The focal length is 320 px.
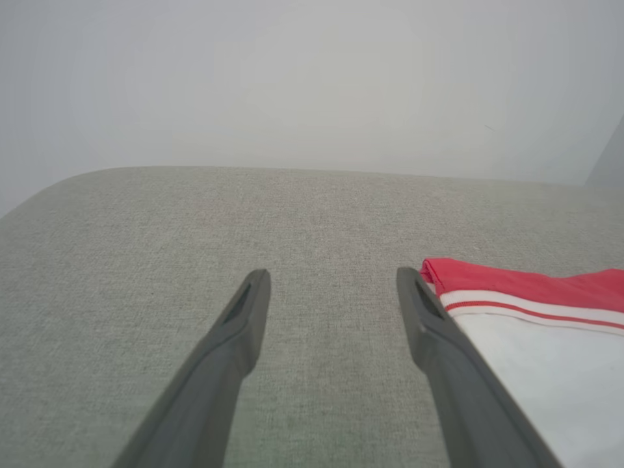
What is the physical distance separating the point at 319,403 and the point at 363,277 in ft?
0.30

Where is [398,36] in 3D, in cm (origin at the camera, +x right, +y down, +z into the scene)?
(13.3, -30.6, 47.0)

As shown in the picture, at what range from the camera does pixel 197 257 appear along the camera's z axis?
257 mm

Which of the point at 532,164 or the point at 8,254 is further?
the point at 532,164

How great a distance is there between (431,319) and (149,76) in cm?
59.3

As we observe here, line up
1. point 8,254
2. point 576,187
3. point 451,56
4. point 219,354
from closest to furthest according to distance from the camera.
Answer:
1. point 219,354
2. point 8,254
3. point 576,187
4. point 451,56

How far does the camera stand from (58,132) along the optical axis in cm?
57.7

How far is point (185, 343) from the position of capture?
0.641 feet

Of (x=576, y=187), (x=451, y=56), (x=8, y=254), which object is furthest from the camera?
(x=451, y=56)

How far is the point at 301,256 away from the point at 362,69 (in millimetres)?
387

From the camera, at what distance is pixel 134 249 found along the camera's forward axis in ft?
0.88

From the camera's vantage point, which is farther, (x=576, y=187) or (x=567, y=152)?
(x=567, y=152)

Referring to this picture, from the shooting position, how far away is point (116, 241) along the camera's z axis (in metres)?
0.28

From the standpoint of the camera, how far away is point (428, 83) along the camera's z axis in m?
0.51

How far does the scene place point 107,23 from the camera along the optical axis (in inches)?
18.67

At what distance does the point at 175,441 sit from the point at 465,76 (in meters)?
0.60

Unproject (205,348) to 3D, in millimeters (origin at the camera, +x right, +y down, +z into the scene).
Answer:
(-24, 26, 75)

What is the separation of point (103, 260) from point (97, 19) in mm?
429

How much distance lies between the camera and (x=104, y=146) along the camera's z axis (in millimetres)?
591

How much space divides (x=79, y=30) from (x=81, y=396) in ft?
1.80

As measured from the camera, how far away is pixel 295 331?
0.20 m

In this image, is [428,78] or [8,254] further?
[428,78]

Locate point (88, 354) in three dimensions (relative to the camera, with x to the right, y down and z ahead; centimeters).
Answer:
(-12.8, 6.9, 19.3)
